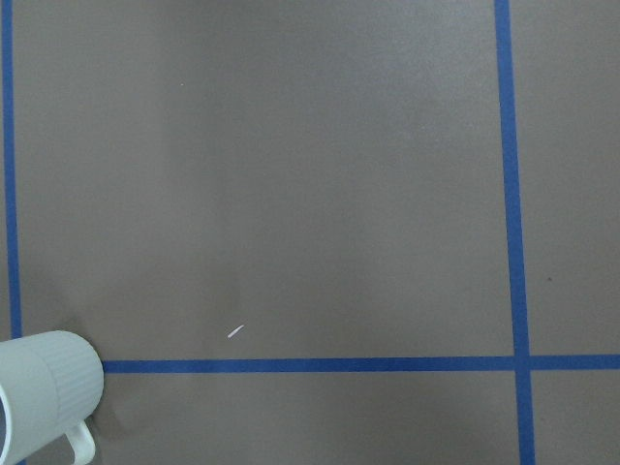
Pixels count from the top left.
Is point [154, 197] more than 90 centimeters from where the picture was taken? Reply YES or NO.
NO

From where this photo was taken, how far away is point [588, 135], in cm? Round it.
31 centimeters

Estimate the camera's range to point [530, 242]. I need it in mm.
309 millimeters

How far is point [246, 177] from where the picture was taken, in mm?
341 millimeters

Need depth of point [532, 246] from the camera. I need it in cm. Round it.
31 centimeters

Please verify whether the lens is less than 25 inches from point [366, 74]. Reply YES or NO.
YES

